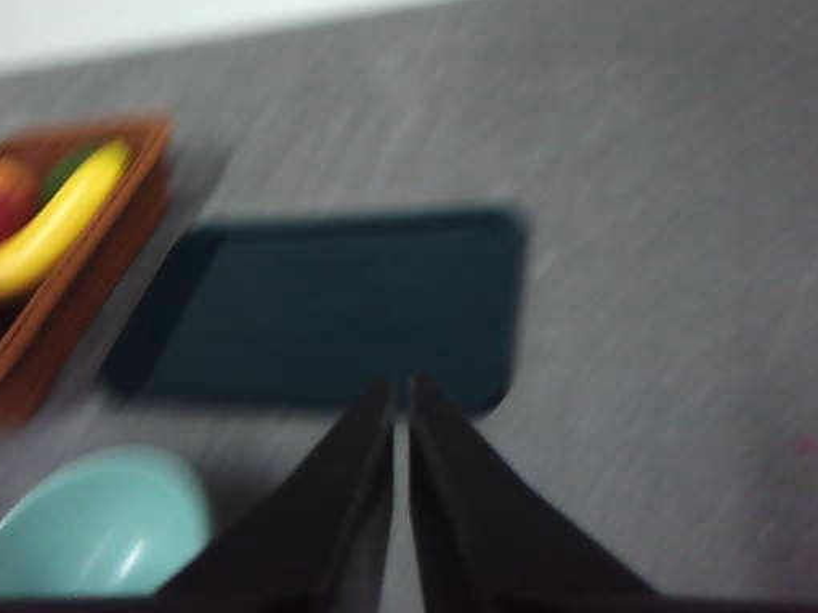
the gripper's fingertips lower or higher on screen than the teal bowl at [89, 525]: higher
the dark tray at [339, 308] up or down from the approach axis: down
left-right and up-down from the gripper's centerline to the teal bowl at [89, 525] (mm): left by 151, then down by 192
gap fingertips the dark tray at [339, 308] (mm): 336
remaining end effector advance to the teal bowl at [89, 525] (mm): 173
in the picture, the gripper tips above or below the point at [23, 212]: below
